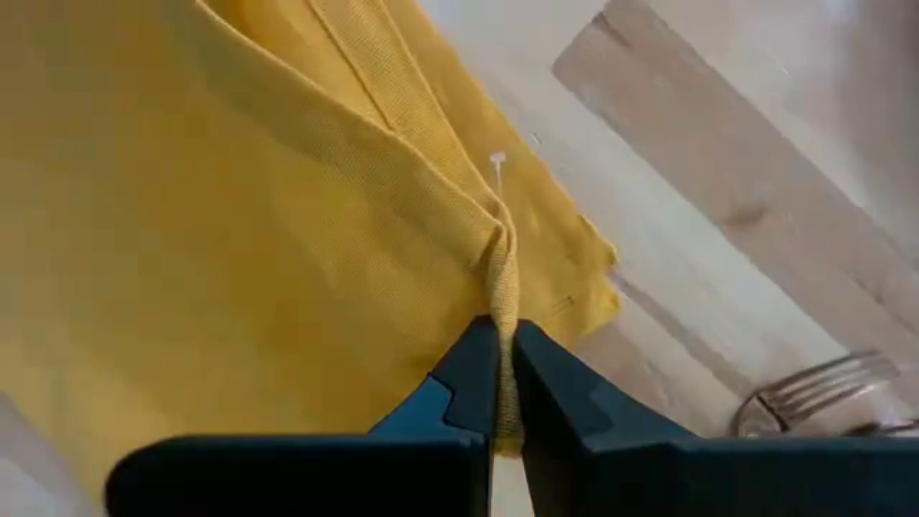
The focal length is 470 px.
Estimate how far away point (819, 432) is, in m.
0.193
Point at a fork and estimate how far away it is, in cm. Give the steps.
Pixel: (834, 381)
Opposite edges: (733, 430), (884, 355)
Apparent span = sqrt((884 - 733)**2 + (430 - 355)**2) = 169 px
Real span ~ 6.9 cm
Distance from the camera = focal length * real span / apparent span = 470 * 6.9 / 169 = 19.2 cm
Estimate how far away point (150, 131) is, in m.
0.164
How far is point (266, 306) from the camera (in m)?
0.168
